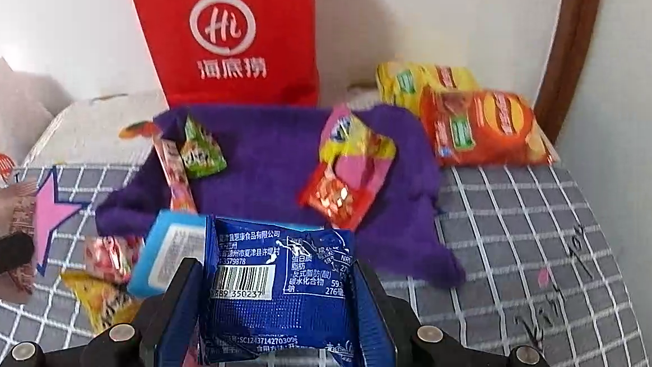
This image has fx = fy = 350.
toward the purple towel seen at x=270, y=145, the camera-relative depth direction for the blue snack packet seen at x=276, y=287: farther
In image terms, the vertical direction the purple towel seen at x=270, y=145 must move to reach the red paper bag seen at x=224, y=1 is up.
the red paper bag seen at x=224, y=1 is the destination; in depth from the camera, the blue snack packet seen at x=276, y=287 goes farther
the blue snack packet seen at x=276, y=287 is the destination; in depth from the camera, the green packet seen at x=202, y=155 goes closer
In this shot, the vertical image direction of the blue snack packet seen at x=276, y=287 with respect to the red paper bag seen at x=224, y=1 is down.
Vertical direction of the green packet seen at x=202, y=155 from the red paper bag seen at x=224, y=1 in the frame: down
For the green packet seen at x=202, y=155 to be centred across the width of the image, it must move to the right.
